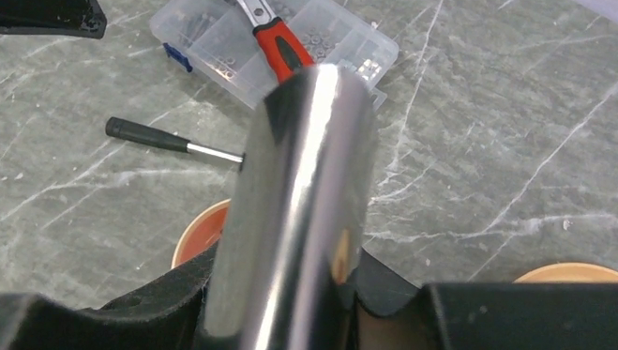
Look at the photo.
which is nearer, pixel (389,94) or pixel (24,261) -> pixel (24,261)
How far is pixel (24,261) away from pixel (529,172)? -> 46.8 centimeters
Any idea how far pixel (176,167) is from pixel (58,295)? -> 14.5 centimeters
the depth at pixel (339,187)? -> 9.3 centimeters
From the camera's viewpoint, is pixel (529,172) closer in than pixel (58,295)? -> no
